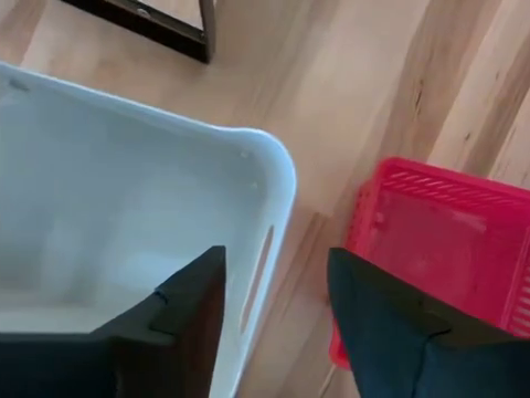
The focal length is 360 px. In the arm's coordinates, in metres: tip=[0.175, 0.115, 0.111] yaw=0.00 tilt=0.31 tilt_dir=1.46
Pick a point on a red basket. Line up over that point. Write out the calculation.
Red basket: at (493, 243)
Where the gripper would land: (261, 223)
Offset right in the image ≈ 0.160 m
Offset up in the image ≈ -0.015 m
Image right, in the arm's axes = (cos(yaw), sin(yaw)) = (cos(0.00), sin(0.00)) = (1.000, 0.000)
Image up, in the arm's axes = (-sin(yaw), cos(yaw)) = (0.000, 1.000)
Move = offset right * image right + offset up * image up = 0.160 * (1.000, 0.000) + (-0.015) * (0.000, 1.000) = (0.160, -0.015) m
Goal = tip + move = (0.175, 0.115) + (0.160, -0.015) = (0.335, 0.100) m
Length of the move = sqrt(0.160^2 + (-0.015)^2) = 0.161 m
Lined up to begin with (within 0.02 m)? 0.161 >= 0.02, so no
